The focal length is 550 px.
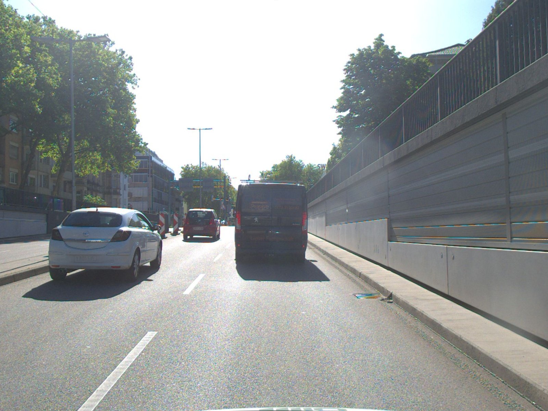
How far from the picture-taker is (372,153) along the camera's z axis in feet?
51.1

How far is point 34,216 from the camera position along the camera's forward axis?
33993mm

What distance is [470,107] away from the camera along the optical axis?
736 cm

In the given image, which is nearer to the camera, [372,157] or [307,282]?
[307,282]

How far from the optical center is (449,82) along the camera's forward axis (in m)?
9.13

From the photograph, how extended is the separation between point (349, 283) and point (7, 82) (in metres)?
29.9

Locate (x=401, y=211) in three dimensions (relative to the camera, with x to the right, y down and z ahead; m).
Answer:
(2.67, 0.13, 11.61)

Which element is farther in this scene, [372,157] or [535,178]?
[372,157]

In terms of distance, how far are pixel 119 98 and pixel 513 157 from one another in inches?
2222

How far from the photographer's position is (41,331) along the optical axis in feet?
21.8

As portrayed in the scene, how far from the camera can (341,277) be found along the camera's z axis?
12.3 metres

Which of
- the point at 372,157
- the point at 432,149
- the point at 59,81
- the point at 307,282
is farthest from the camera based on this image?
the point at 59,81

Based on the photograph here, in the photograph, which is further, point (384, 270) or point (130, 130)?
point (130, 130)

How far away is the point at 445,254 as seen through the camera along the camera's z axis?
8620 millimetres

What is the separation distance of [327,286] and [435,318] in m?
3.82

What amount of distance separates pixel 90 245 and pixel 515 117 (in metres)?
7.34

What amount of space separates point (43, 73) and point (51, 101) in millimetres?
2319

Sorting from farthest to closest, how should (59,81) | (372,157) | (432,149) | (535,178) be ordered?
(59,81) > (372,157) > (432,149) > (535,178)

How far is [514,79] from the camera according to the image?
6043 mm

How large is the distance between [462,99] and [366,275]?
455 centimetres

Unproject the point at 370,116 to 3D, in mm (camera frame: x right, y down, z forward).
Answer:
(8088, -7091, 46501)

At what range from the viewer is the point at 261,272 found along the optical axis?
1332cm

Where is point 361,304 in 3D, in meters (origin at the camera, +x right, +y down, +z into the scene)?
(1.42, 1.53, 8.97)
